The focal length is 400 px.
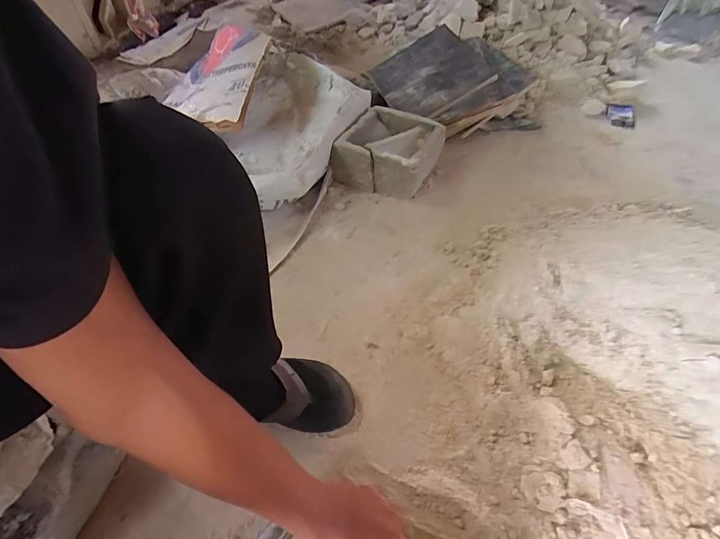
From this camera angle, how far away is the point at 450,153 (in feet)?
3.19

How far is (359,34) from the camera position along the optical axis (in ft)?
4.16

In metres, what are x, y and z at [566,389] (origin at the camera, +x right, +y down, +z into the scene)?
(0.325, 0.189, 0.628)

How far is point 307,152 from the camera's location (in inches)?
32.12

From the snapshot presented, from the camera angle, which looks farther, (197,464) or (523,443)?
(523,443)

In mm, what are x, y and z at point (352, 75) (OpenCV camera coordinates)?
(-22, -540, 1108)

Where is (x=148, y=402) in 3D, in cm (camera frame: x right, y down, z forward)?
(-13.0, 8.2, 24.6)

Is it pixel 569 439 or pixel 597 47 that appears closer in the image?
pixel 569 439

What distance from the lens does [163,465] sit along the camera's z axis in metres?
0.28

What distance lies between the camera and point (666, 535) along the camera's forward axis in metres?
0.50

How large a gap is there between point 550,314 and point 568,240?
0.20 metres

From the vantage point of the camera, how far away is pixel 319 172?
800mm

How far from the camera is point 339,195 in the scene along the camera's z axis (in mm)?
887

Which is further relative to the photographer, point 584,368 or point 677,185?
point 677,185

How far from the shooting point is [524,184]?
978mm

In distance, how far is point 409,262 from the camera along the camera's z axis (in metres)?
0.79

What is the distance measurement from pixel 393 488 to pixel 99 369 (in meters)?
0.46

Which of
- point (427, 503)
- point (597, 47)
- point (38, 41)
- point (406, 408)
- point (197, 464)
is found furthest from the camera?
point (597, 47)

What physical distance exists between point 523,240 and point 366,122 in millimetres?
437

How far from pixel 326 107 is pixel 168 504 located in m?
0.78

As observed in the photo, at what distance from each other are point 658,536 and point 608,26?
5.391ft

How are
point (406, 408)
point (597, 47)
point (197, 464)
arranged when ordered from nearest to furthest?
point (197, 464), point (406, 408), point (597, 47)

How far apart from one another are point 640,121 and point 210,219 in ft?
4.32
